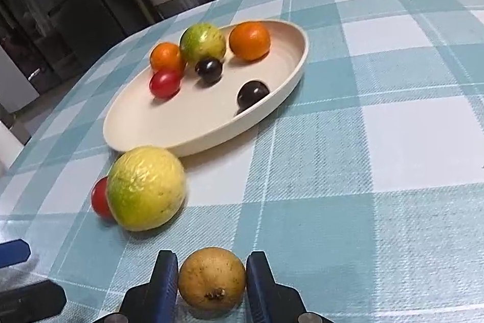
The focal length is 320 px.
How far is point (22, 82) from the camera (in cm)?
279.8
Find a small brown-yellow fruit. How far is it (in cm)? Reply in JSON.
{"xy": [211, 282], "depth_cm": 12.3}
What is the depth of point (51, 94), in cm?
280.9
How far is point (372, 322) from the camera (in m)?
0.11
